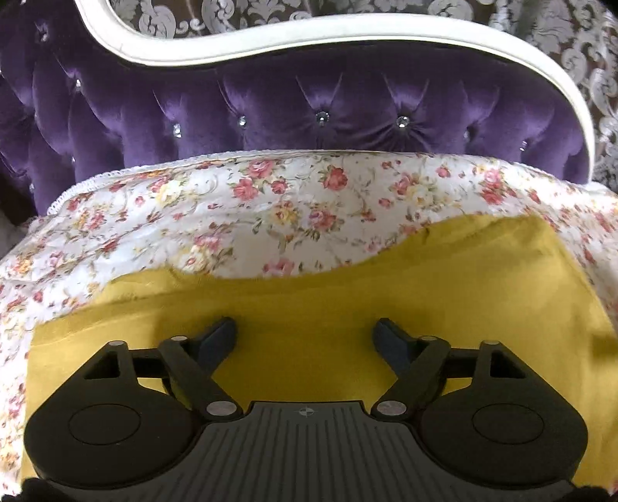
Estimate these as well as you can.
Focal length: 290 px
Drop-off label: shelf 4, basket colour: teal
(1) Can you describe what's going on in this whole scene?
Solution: A black two-fingered gripper is in front of a mustard-yellow cloth spread over a bed. Under the cloth is a white cover printed with pink and red flowers. Behind it is a purple tufted headboard with shiny buttons and a white frame, with a silvery patterned backdrop above.
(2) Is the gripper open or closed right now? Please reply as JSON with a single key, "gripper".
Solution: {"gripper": "open"}
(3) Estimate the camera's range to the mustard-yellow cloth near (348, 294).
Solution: 166 mm
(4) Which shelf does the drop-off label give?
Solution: The label gives shelf 4.
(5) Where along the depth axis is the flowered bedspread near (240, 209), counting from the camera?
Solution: 245 mm
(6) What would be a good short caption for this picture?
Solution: Gripper over a yellow cloth on a bed
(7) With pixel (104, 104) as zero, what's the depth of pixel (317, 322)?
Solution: -132 mm
